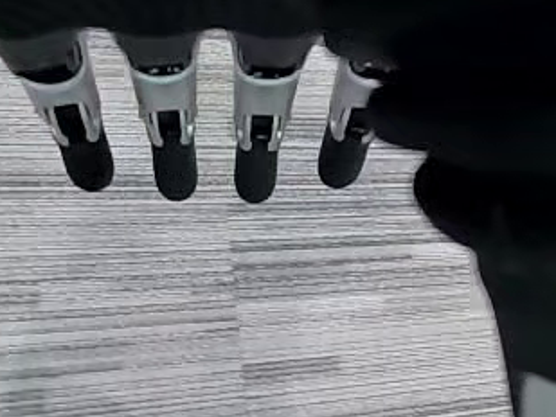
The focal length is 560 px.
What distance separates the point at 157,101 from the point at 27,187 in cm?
51.0

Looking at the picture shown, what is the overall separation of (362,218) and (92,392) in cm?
38.8

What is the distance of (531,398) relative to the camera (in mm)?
74

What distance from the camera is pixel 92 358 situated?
1.897 feet

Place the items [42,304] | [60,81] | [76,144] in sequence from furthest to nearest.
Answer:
[42,304]
[76,144]
[60,81]

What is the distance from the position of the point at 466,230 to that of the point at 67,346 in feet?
1.911

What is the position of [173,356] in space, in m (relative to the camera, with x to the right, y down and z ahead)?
(-0.117, 0.164, 0.603)

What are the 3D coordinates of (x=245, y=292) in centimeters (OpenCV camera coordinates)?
(-3.8, 9.8, 65.1)

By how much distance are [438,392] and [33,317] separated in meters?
0.490

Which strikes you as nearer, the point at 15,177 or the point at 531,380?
the point at 531,380

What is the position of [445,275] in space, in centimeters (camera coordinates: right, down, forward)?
(21.7, 8.9, 74.0)

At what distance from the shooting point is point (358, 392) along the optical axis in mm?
656

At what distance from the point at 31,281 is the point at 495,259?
600mm

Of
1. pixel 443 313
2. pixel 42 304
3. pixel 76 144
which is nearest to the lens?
pixel 76 144

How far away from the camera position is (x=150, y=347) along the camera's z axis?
598 mm

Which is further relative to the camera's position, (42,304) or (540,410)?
(42,304)

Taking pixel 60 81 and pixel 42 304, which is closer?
pixel 60 81

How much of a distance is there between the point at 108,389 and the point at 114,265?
0.137 metres

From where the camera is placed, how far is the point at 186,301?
62.6 cm

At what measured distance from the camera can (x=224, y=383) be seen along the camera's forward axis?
0.610m

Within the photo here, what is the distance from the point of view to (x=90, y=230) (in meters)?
0.621

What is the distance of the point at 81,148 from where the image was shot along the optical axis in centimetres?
16.4

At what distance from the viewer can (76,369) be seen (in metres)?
0.570
